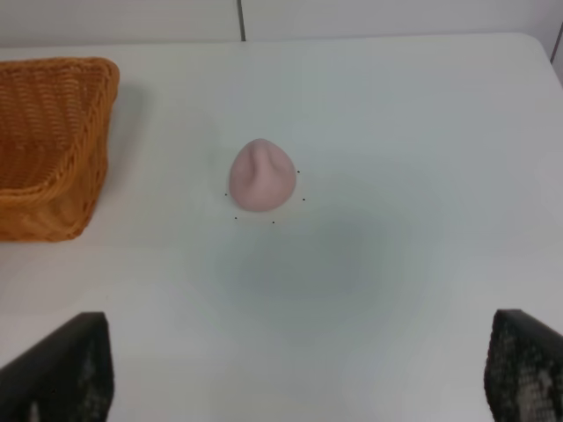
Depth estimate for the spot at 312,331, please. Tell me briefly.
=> 41.2 centimetres.
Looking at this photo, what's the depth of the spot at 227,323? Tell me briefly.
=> 41.9 centimetres or so.
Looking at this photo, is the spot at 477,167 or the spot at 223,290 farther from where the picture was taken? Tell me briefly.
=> Probably the spot at 477,167.
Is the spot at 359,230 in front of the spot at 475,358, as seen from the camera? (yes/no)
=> no
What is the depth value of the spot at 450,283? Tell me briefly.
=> 43.7 centimetres or so.
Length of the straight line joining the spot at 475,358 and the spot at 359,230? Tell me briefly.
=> About 14.1 centimetres, straight-line.
